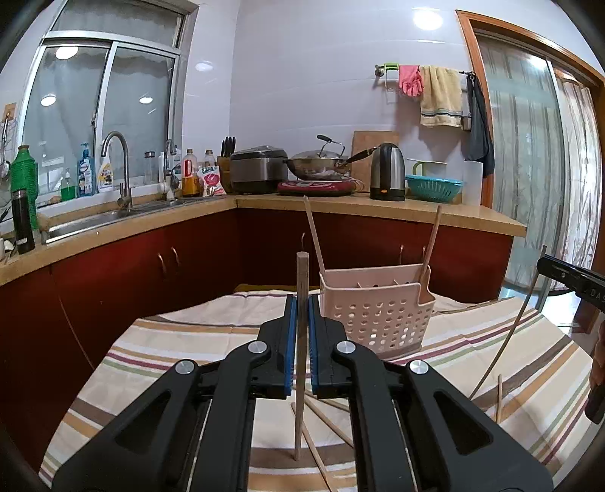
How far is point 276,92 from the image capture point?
1331 mm

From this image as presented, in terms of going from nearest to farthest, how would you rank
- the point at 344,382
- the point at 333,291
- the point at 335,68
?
the point at 344,382, the point at 333,291, the point at 335,68

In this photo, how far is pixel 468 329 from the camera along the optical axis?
37.1 centimetres

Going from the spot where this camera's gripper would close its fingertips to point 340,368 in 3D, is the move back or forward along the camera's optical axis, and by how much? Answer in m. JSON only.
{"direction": "back", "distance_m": 0.063}

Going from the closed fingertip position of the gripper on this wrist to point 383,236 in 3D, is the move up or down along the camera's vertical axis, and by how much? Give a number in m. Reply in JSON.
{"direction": "up", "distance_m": 0.060}

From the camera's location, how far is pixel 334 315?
0.301 m

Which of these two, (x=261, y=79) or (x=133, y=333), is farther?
(x=261, y=79)

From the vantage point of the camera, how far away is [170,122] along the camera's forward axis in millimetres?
1207

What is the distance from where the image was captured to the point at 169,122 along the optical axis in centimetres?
120.8

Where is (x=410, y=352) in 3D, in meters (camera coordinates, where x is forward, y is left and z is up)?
(0.340, -0.185, -0.185)

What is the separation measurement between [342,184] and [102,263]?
936 millimetres

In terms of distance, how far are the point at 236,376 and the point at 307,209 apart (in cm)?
27.7

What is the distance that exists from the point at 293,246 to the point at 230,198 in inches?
13.30

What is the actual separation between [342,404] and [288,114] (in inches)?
59.86

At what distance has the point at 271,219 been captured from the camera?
914 mm

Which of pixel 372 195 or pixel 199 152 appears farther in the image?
pixel 199 152

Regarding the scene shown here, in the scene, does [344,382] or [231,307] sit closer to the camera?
[344,382]

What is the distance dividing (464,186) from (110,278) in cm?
140.9

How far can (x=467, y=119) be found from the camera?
2.754 feet

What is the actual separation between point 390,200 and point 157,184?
118.5 cm

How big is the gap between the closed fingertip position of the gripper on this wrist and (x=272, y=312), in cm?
39.6

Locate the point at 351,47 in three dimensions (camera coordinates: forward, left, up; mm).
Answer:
(1031, -296, 1213)

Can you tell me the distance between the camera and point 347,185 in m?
1.005

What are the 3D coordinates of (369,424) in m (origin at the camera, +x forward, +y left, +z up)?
(0.041, -0.016, -0.042)

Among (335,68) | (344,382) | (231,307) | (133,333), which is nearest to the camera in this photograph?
(344,382)

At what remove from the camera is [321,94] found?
3.978ft

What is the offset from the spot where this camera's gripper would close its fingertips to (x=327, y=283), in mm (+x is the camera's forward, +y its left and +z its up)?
(208, -36, -23)
